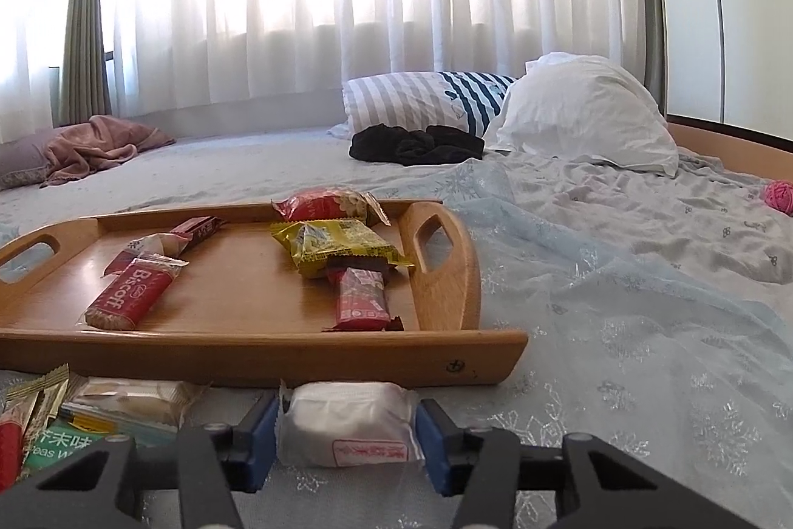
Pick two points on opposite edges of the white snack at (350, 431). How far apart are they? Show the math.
True size ≈ 2.7 cm
Edges: (350, 382), (350, 466)
Size in pixels = 466 - 382 = 84 px
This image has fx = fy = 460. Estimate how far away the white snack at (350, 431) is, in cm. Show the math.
Distance from the camera = focal length * true size / size in pixels = 460 * 2.7 / 84 = 14.8 cm
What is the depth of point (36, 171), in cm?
102.4
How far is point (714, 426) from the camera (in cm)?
13.8
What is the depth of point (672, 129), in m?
1.217
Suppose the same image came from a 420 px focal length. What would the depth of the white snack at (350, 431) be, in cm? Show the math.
Distance from the camera = focal length * true size / size in pixels = 420 * 2.7 / 84 = 13.5 cm
